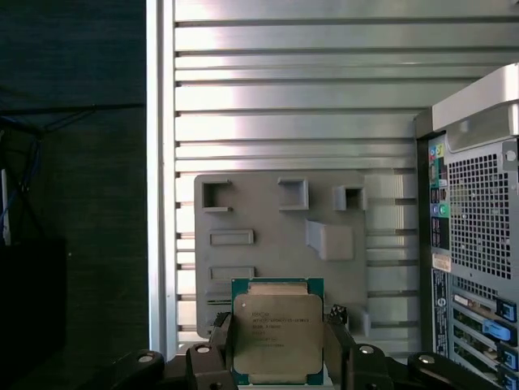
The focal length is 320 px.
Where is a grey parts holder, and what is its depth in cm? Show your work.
Pixel: (258, 240)
Endpoints: (196, 255), (365, 250)
Size in pixels = √((365 − 196)² + (255 − 250)²) = 169 px
Actual size ≈ 21.6 cm
Distance from the camera = focal length × actual size / size in pixels = 320 × 21.6 / 169 = 40.9 cm
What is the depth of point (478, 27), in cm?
42.0
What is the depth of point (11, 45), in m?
1.282
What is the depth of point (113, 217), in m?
1.250
